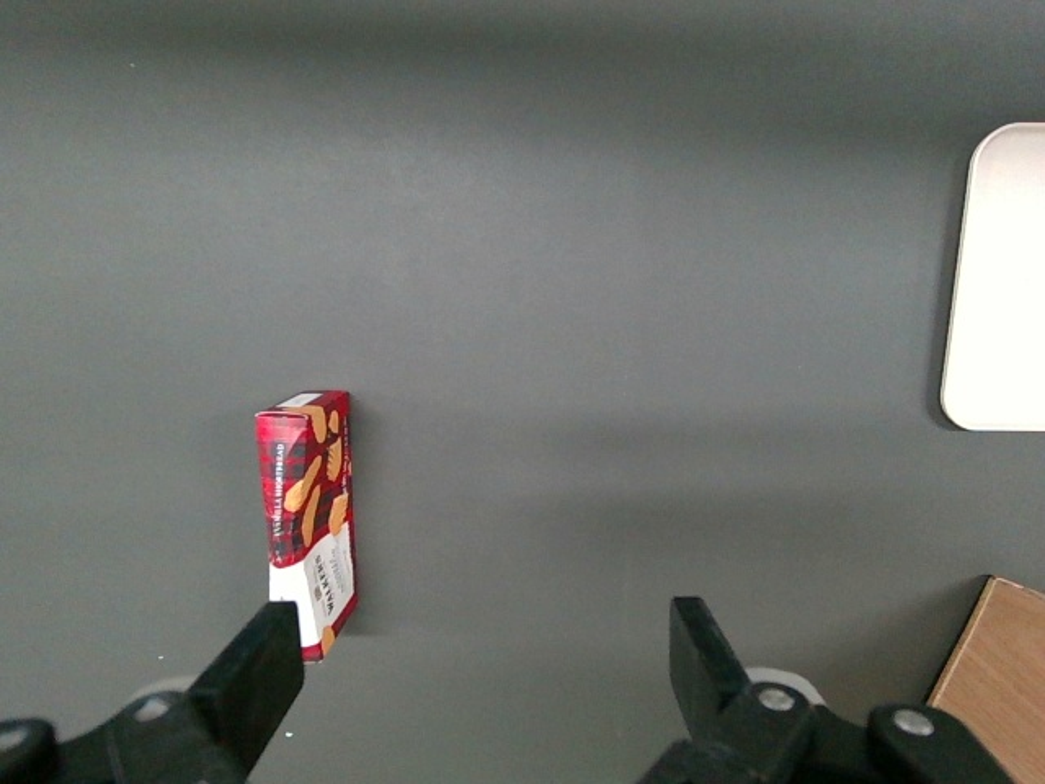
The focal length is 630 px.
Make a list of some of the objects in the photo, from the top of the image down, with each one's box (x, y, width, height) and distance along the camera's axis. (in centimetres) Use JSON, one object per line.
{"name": "white plastic tray", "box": [940, 122, 105, 309], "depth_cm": 54.6}
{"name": "red shortbread cookie box", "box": [255, 390, 103, 272], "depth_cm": 45.0}
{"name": "brown wooden block", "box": [929, 577, 116, 207], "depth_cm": 53.9}

